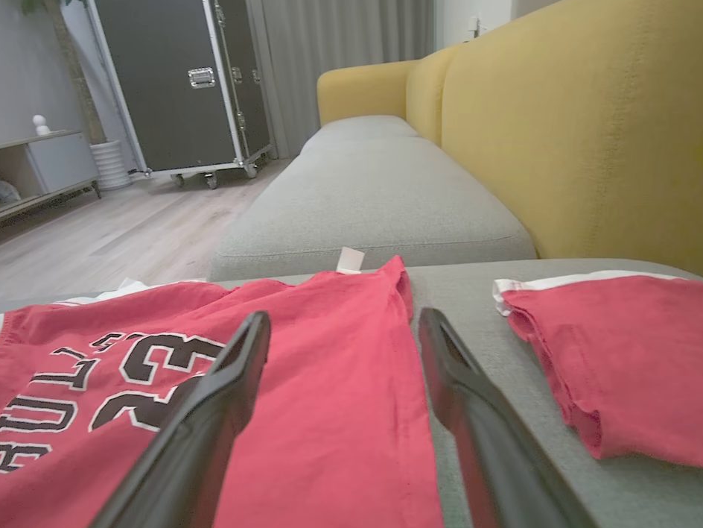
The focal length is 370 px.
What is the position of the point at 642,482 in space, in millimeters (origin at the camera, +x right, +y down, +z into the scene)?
(141, 106, 169)

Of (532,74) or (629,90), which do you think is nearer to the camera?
(629,90)

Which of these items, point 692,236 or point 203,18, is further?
point 203,18

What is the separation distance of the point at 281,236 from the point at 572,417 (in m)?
0.51

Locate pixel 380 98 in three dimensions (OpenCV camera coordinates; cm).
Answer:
(19.1, -111.4, 256.5)

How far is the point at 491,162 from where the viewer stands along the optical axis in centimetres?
87.2

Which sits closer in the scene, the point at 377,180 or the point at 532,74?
the point at 532,74

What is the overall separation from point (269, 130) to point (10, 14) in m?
1.92

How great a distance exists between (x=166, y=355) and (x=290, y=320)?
0.10 m

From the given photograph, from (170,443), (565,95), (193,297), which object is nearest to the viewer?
(170,443)

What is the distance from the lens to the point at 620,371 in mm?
193

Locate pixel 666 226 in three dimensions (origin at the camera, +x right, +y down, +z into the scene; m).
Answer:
(0.422, -0.050, 0.497)

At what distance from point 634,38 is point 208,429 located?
0.60 meters

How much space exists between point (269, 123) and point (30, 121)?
176.8 cm

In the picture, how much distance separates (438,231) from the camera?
0.59 metres

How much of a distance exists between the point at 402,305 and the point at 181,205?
2319mm

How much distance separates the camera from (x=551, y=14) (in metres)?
0.65

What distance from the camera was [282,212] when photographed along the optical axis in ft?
2.25

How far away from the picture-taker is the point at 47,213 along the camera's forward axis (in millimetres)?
2478

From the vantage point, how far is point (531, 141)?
66.4cm

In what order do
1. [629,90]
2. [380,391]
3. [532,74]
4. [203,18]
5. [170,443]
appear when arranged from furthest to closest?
[203,18], [532,74], [629,90], [380,391], [170,443]

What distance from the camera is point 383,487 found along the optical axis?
0.17 metres

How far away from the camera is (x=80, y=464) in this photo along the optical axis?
18.0 centimetres
